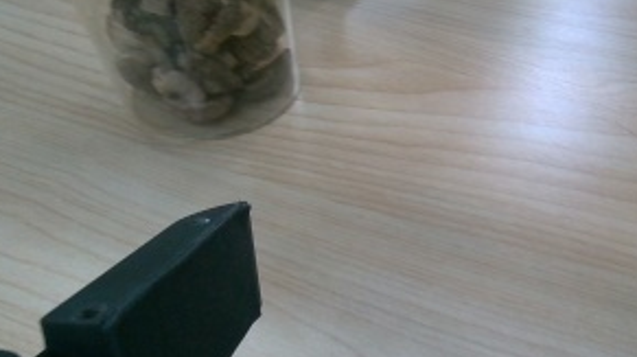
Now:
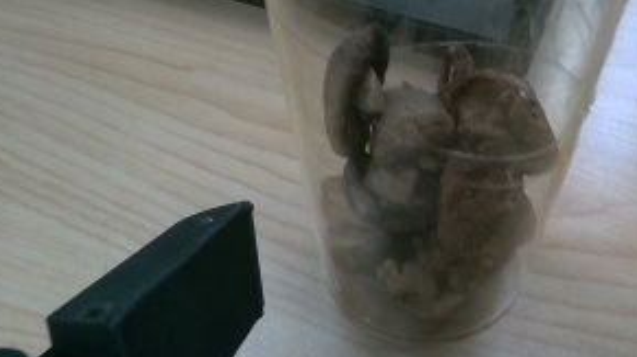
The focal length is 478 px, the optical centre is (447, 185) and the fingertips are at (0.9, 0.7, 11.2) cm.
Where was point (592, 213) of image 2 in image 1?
[365, 66]
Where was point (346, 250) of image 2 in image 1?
[128, 66]
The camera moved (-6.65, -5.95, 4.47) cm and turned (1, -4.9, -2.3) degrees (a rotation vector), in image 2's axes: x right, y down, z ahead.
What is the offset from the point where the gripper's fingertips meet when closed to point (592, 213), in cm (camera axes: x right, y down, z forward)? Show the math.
In image 1: (365, 66)
Lens distortion: small
Without the rotation = (365, 66) rotated by (-1, 4.9, 2.3) degrees = (411, 74)
Disparity in x = 411 - 592 = -181 px
Pixels from centre = 411 - 447 = -36 px
Depth = (focal length × move right - pixels from centre × move ahead) / disparity = (478 × (-6.65) - (-36) × 4.47) / (-181) = (-3178.7 - (-160.92)) / (-181) = -3017.78 / (-181) = 16.7 cm
Right of the camera = (x - centre x) × depth / focal length = (592 - 447) × 16.7 / 478 = 5.1 cm
Down from the camera = (y - centre y) × depth / focal length = (213 - 185) × 16.7 / 478 = 1.0 cm
Offset = (right, down, depth) - fingertips = (5.1, 1.0, 16.7) - (0.9, 0.7, 11.2) = (4.2, 0.3, 5.5) cm
Would the fingertips close on that exact spot? no
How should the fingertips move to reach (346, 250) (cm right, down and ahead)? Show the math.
In image 1: (128, 66)
Lens distortion: small
Without the rotation = (128, 66) rotated by (-1, 4.9, 2.3) degrees = (190, 69)
Disparity in y = 69 - 250 = -181 px
Pixels from centre = 69 - 185 = -116 px
Depth = (focal length × move down - pixels from centre × move ahead) / disparity = (478 × (-5.95) - (-116) × 4.47) / (-181) = (-2844.1 - (-518.52)) / (-181) = -2325.58 / (-181) = 12.8 cm
Right of the camera = (x - centre x) × depth / focal length = (346 - 447) × 12.8 / 478 = -2.7 cm
Down from the camera = (y - centre y) × depth / focal length = (250 - 185) × 12.8 / 478 = 1.7 cm
Offset = (right, down, depth) - fingertips = (-2.7, 1.7, 12.8) - (0.9, 0.7, 11.2) = (-3.6, 1.0, 1.6) cm
Would the fingertips close on that exact spot? maybe
